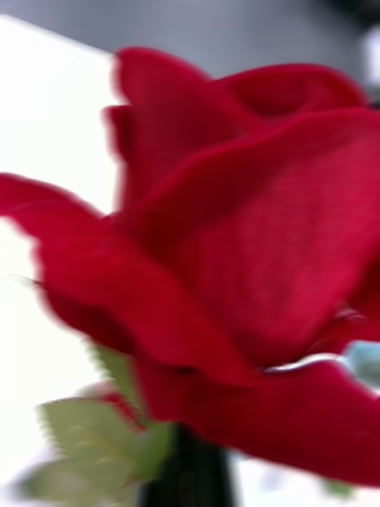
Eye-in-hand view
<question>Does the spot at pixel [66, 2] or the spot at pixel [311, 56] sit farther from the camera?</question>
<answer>spot at pixel [311, 56]</answer>
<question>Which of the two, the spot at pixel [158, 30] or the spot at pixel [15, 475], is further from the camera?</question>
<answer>spot at pixel [158, 30]</answer>
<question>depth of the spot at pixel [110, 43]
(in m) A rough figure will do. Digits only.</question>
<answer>1.3</answer>
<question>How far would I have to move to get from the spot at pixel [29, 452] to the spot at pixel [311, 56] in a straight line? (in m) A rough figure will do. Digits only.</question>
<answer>2.4</answer>
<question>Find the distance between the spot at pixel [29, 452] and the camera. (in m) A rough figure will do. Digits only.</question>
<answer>0.3</answer>
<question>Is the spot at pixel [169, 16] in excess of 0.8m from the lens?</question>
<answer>yep</answer>
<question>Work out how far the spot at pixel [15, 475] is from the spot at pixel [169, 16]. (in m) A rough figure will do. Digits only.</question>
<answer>1.8</answer>
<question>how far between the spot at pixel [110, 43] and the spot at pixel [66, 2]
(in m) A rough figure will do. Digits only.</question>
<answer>0.2</answer>
